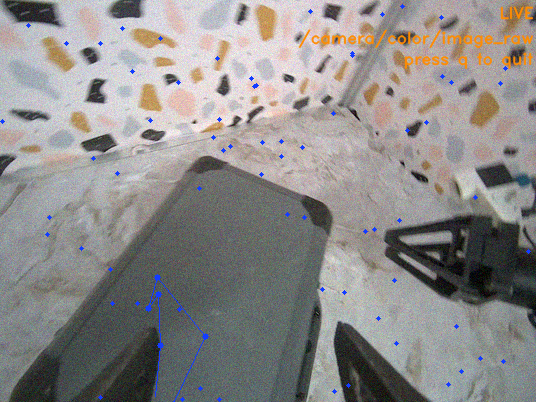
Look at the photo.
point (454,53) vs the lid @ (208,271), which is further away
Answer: point (454,53)
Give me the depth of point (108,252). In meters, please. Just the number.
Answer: 0.314
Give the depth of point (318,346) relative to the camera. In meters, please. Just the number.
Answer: 0.325
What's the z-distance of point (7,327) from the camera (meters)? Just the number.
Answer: 0.238
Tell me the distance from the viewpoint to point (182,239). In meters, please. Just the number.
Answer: 0.254
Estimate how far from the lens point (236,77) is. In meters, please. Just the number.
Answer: 0.476
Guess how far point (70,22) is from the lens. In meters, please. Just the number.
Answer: 0.278
